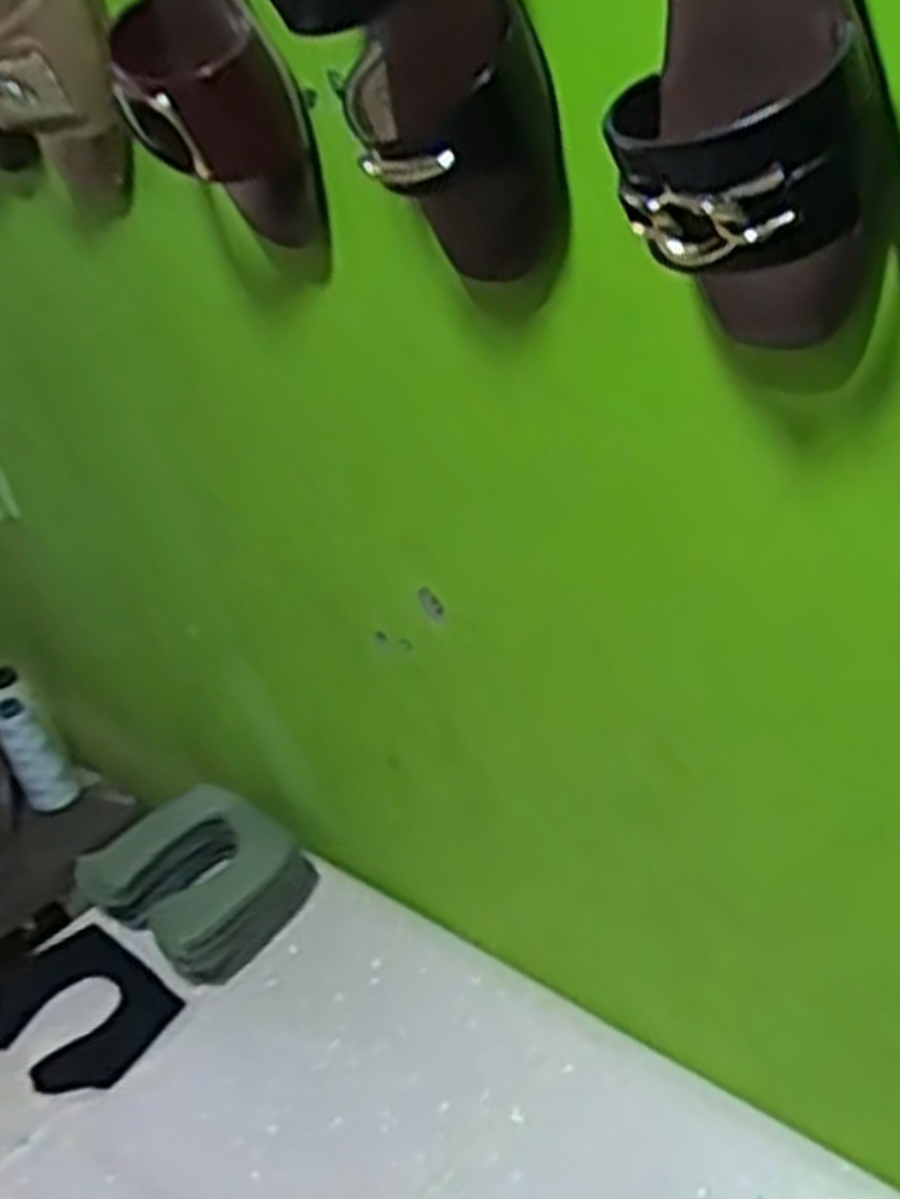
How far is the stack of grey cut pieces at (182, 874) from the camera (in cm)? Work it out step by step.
Opposite edges: (130, 931), (255, 806)
Physical size ≈ 14.7 cm
Apparent size = sqrt((255 - 130)^2 + (931 - 806)^2) = 177 px
Focal length ≈ 1320 px
Distance from the camera = focal length * physical size / apparent size = 1320 * 14.7 / 177 = 109.6 cm
